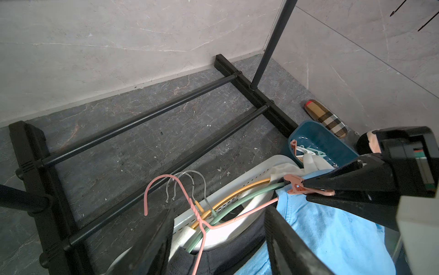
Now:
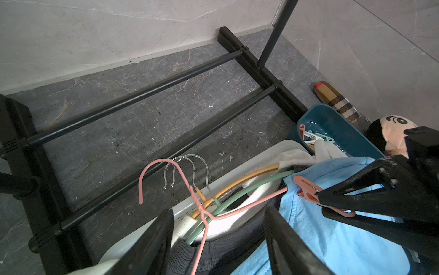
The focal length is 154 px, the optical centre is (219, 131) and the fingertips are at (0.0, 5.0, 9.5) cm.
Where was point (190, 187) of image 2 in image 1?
[190, 199]
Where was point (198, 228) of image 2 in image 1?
[197, 237]
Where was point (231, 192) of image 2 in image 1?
[227, 204]
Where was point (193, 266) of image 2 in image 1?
[192, 272]
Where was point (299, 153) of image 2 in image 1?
[289, 166]
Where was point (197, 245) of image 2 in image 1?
[196, 253]
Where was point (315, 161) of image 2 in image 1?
[303, 174]
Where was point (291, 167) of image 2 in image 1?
[281, 179]
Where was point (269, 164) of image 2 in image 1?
[262, 178]
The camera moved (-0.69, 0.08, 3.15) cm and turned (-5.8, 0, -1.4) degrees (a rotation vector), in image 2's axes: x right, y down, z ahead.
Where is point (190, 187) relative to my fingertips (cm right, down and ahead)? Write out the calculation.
Match in image 1: (190, 199)
Lens distortion: small
Corrected for the turn = (190, 199) rotated by (5.8, 0, 1.4) degrees = (190, 180)
Disparity in y = 180 - 187 = -7 px, too small to triangulate
Depth by eye: about 20.1 cm
Right of the camera: about -3.7 cm
Down from the camera: about 6.8 cm
Offset = (right, down, depth) - fingertips = (-3.7, 6.8, 20.1) - (0.0, 5.0, 9.5) = (-3.7, 1.8, 10.6) cm
Between the fingers? no
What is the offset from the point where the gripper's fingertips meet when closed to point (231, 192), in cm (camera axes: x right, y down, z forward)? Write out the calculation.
Match in image 1: (227, 204)
Lens distortion: small
Corrected for the turn = (227, 204) rotated by (5.8, 0, 1.4) degrees = (225, 186)
Disparity in x = 225 - 231 = -6 px, too small to triangulate
Depth by eye: about 21.9 cm
Right of the camera: about 1.8 cm
Down from the camera: about 8.1 cm
Offset = (right, down, depth) - fingertips = (1.8, 8.1, 21.9) - (0.0, 5.0, 9.5) = (1.8, 3.1, 12.4) cm
Between the fingers? no
